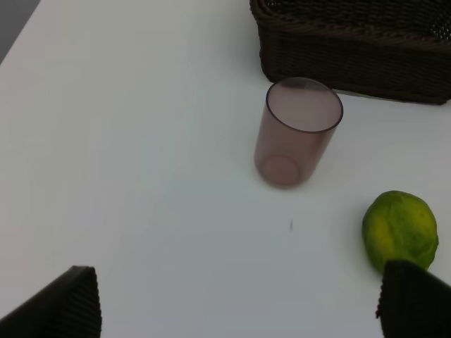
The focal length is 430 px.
Prompt: If the green fruit seen at (399, 224) were mistakenly moved to exactly where the mauve cup is, would it shift to the right or left? Format: JSON
Response: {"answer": "left"}

Prompt: A cursor meant for the green fruit seen at (399, 224) was placed on the mauve cup by mistake. Which direction, as seen in this photo, corrects it: left or right? Format: JSON
Response: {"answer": "right"}

Prompt: Measuring distance in pixels from the image's bottom edge, which of the green fruit seen at (399, 224) or the mauve cup is closer? Format: JSON
Response: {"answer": "the green fruit"}

Prompt: If the left and right halves of the photo were swapped, would the part of the dark brown basket seen at (382, 48) end up in the left half? Format: JSON
Response: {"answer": "yes"}

Prompt: Rejecting the object shown lower in the frame, which of the green fruit seen at (399, 224) or the mauve cup would be chosen? Format: JSON
Response: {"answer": "the mauve cup"}

